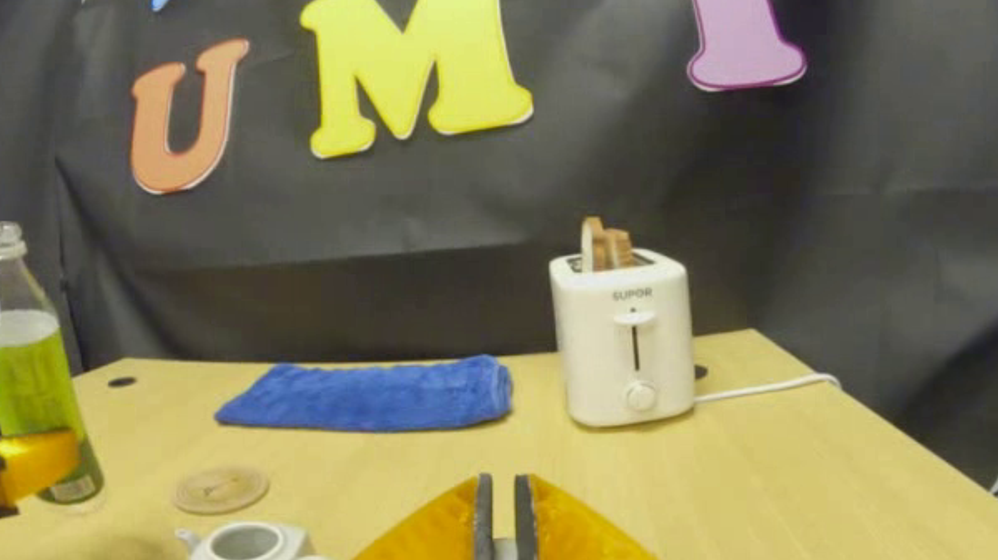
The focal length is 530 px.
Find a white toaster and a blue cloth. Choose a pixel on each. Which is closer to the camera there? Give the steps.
White toaster: pixel (621, 311), depth ≈ 45.5 cm
Blue cloth: pixel (415, 394), depth ≈ 58.2 cm
Comparison: 45.5 < 58.2
Closer to the camera: white toaster
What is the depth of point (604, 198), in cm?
67.3
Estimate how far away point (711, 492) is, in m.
0.33
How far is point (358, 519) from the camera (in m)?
0.34
